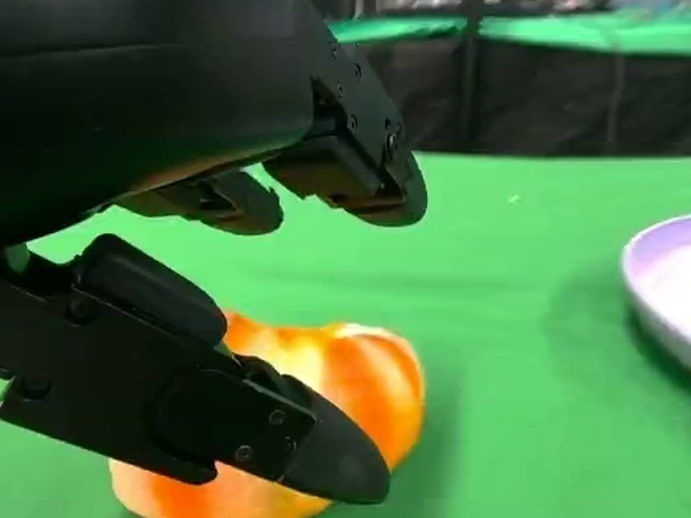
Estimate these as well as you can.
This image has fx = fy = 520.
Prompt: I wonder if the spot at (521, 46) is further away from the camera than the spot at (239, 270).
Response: Yes.

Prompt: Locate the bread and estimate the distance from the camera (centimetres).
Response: (379, 388), 14.9 cm

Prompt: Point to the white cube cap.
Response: Not in this picture.

